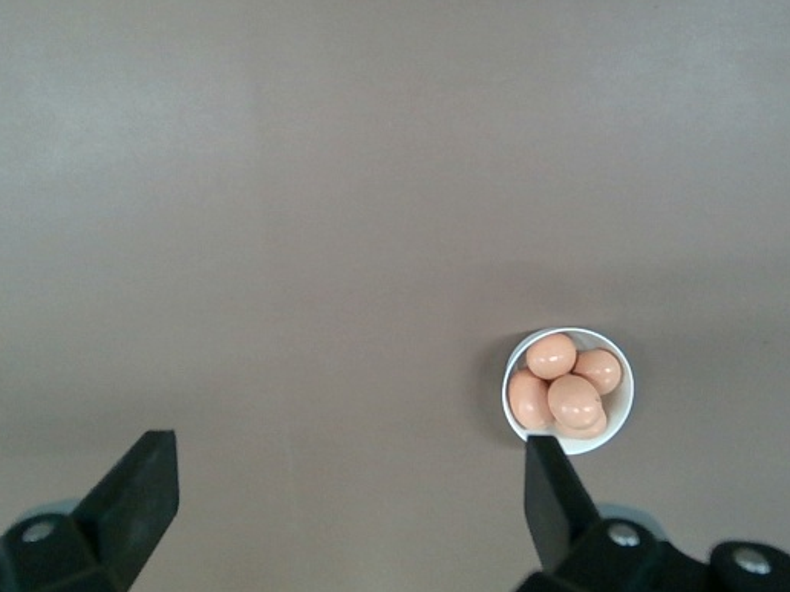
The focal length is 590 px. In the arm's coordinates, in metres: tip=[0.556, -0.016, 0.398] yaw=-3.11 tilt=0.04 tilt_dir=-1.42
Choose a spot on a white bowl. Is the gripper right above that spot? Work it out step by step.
White bowl: at (617, 404)
Going straight down, the gripper lands at: (382, 261)
Offset right in the image ≈ 0.213 m
Offset up in the image ≈ -0.132 m
Image right, in the arm's axes = (cos(yaw), sin(yaw)) = (cos(-3.11), sin(-3.11)) = (-1.000, -0.032)
Image up, in the arm's axes = (-sin(yaw), cos(yaw)) = (0.032, -1.000)
Move = offset right × image right + offset up × image up = 0.213 × (-1.000, -0.032) + (-0.132) × (0.032, -1.000) = (-0.217, 0.125) m
Target = tip + move = (0.556, -0.016) + (-0.217, 0.125) = (0.339, 0.109) m
Distance to move = √((-0.217)² + 0.125²) = 0.250 m
Lined up (within 0.02 m)? 0.250 ≥ 0.02, so no
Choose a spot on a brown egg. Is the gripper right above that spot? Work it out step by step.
Brown egg: at (597, 366)
Going straight down, the gripper lands at: (382, 261)
Offset right in the image ≈ 0.192 m
Offset up in the image ≈ -0.093 m
Image right, in the arm's axes = (cos(yaw), sin(yaw)) = (cos(-3.11), sin(-3.11)) = (-1.000, -0.032)
Image up, in the arm's axes = (-sin(yaw), cos(yaw)) = (0.032, -1.000)
Move = offset right × image right + offset up × image up = 0.192 × (-1.000, -0.032) + (-0.093) × (0.032, -1.000) = (-0.195, 0.087) m
Target = tip + move = (0.556, -0.016) + (-0.195, 0.087) = (0.361, 0.071) m
Distance to move = √((-0.195)² + 0.087²) = 0.214 m
Lined up (within 0.02 m)? 0.214 ≥ 0.02, so no
